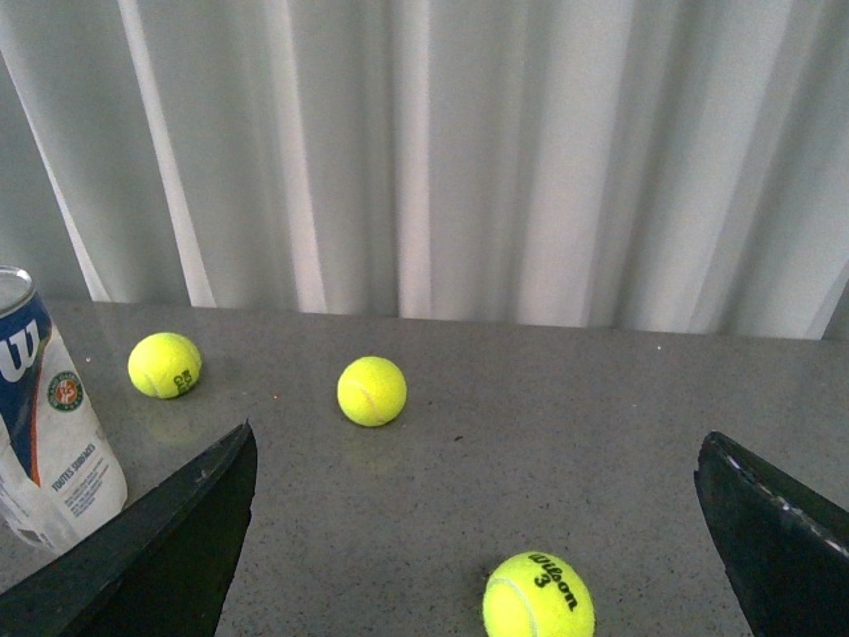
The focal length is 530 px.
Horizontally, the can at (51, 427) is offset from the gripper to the left.
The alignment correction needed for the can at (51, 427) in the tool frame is 25 centimeters to the left and 16 centimeters down.
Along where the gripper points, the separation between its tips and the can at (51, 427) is 19 centimeters.
